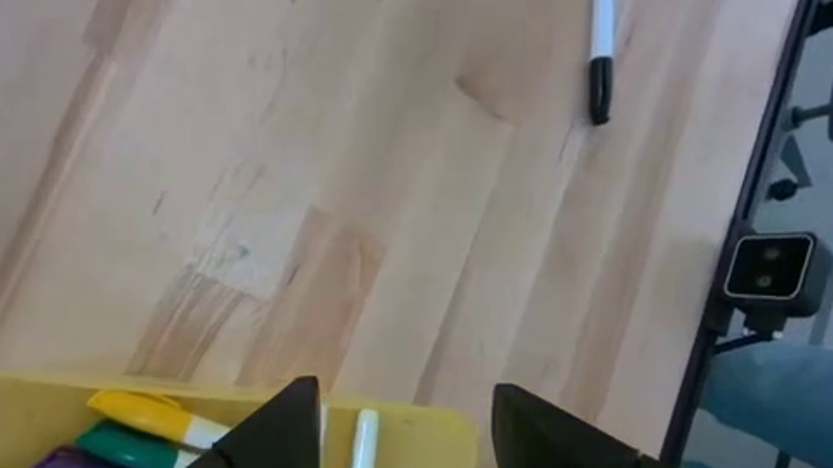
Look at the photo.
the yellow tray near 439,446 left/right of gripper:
right
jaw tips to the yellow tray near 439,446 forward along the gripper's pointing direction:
10.7 centimetres
